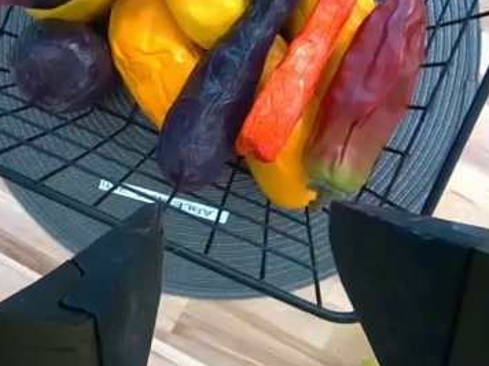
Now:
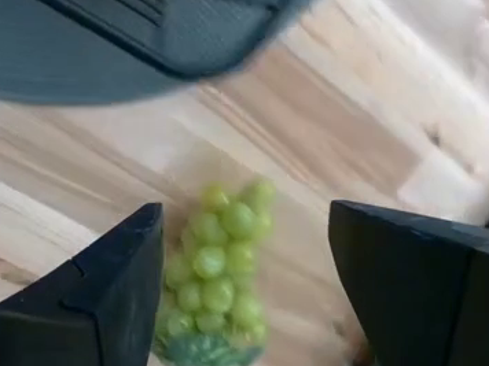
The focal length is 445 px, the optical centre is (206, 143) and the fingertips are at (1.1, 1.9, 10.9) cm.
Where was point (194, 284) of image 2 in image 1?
out of view
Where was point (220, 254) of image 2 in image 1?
out of view
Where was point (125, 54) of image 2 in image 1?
[282, 258]
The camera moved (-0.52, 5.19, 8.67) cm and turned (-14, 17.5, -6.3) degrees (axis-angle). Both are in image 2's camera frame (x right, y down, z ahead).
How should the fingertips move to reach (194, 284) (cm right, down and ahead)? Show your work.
Match in image 1: out of view, so can't triangulate
Depth by eye ≈ 26.2 cm
Right of the camera = (x − centre x) × depth ÷ focal length = (194 − 206) × 26.2 ÷ 445 = -0.7 cm
Down from the camera = (y − centre y) × depth ÷ focal length = (284 − 143) × 26.2 ÷ 445 = 8.3 cm
From the fingertips = (right, down, depth) − fingertips = (-0.7, 8.3, 26.2) − (1.1, 1.9, 10.9) = (-1.8, 6.4, 15.3) cm
Would closing now pinch that exact spot? no
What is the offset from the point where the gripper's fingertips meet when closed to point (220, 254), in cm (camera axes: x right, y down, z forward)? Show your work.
Match in image 1: out of view, so can't triangulate
Depth by eye ≈ 24.3 cm
Right of the camera = (x − centre x) × depth ÷ focal length = (220 − 206) × 24.3 ÷ 445 = 0.8 cm
Down from the camera = (y − centre y) × depth ÷ focal length = (254 − 143) × 24.3 ÷ 445 = 6.1 cm
From the fingertips = (right, down, depth) − fingertips = (0.8, 6.1, 24.3) − (1.1, 1.9, 10.9) = (-0.3, 4.2, 13.4) cm
Would closing now pinch that exact spot? no
